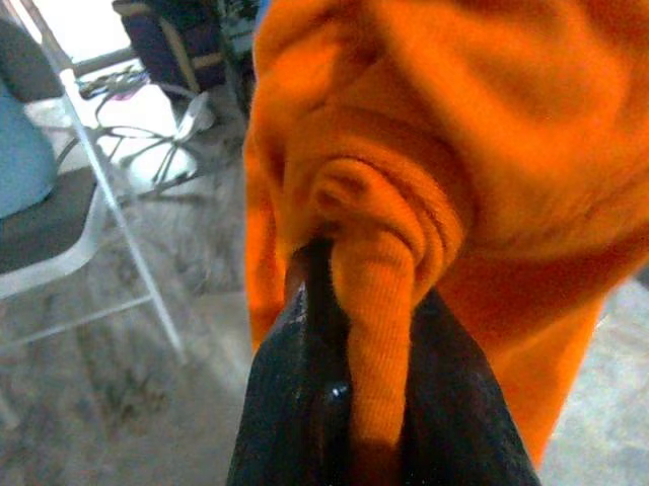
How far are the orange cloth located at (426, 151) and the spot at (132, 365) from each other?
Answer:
About 107.3 cm.
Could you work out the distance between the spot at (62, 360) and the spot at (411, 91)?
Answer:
Close to 119.4 cm.
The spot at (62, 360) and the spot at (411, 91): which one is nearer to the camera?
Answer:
Closer: the spot at (411, 91)
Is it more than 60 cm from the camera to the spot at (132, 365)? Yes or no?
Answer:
yes
